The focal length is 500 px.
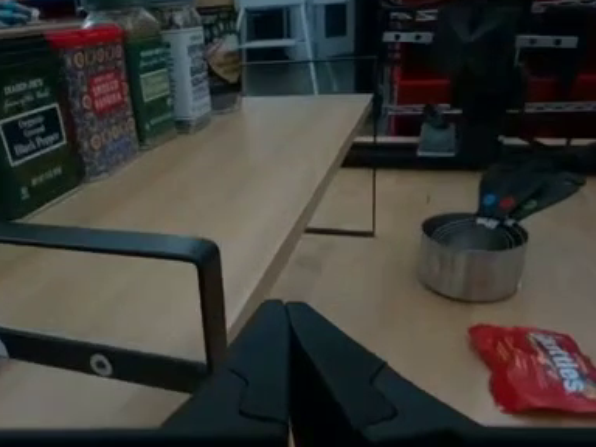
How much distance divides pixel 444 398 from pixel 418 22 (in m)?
0.372

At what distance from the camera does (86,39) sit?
0.859ft

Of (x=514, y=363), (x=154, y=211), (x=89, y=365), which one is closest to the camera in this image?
(x=89, y=365)

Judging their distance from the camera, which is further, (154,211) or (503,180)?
(503,180)

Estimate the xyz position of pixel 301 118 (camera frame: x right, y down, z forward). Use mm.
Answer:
(2, -83, 407)

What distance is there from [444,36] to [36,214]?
0.403 m

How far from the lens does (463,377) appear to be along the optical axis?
342 millimetres

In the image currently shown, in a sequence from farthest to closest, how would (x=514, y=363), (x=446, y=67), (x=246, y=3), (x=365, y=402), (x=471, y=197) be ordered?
1. (x=246, y=3)
2. (x=471, y=197)
3. (x=446, y=67)
4. (x=514, y=363)
5. (x=365, y=402)

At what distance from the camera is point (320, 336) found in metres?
0.087

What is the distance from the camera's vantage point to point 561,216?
0.576 meters

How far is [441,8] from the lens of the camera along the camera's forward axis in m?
0.493

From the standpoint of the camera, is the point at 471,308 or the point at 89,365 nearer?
the point at 89,365

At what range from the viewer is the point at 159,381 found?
13.9cm

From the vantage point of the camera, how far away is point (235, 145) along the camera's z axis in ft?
1.134

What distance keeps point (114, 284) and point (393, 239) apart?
400mm

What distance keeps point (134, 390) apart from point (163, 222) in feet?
0.557

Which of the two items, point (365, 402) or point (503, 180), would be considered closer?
point (365, 402)

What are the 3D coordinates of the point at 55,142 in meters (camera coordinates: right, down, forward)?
(-0.124, -0.042, 0.244)

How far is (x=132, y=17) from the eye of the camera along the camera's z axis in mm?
313

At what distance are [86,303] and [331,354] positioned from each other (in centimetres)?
11.2

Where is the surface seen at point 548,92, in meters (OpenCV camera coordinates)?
(0.925, -0.487, 1.992)

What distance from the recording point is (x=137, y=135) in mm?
327

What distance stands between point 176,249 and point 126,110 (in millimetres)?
221
